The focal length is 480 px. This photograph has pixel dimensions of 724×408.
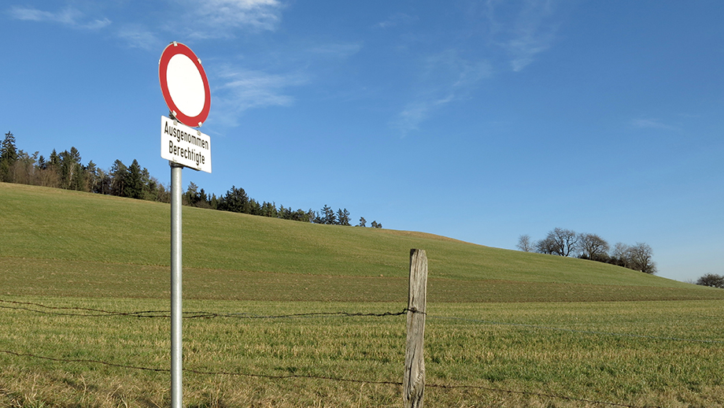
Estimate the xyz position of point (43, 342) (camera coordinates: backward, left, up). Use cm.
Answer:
(-894, 592, -257)

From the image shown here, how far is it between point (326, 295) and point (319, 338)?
20.5m

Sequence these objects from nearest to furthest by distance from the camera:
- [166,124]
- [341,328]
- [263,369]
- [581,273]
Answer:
[166,124]
[263,369]
[341,328]
[581,273]

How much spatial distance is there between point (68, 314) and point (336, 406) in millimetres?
11539

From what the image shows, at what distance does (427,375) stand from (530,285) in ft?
149

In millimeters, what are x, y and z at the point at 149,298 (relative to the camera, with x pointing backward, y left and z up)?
(-24031, 10613, -4745)

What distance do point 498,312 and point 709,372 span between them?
1327 cm

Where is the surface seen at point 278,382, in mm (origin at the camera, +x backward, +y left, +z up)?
(-6145, 1062, -2281)

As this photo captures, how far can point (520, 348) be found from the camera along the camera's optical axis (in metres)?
10.1

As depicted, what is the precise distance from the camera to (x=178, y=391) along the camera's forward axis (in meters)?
3.58

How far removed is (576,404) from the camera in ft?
19.0

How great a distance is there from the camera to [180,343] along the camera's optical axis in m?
3.61

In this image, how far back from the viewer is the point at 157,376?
6207 mm

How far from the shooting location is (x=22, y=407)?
4547 millimetres

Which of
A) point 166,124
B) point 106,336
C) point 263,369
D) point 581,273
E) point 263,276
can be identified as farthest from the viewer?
point 581,273

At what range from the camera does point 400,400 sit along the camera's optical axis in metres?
5.58

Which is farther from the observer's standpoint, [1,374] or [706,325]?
[706,325]

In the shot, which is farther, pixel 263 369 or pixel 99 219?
pixel 99 219

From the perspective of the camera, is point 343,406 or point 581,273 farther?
point 581,273

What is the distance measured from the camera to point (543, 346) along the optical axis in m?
10.5

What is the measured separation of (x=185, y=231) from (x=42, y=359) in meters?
52.8

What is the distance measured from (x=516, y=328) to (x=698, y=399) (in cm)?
735

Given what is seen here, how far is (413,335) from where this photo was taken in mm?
4734
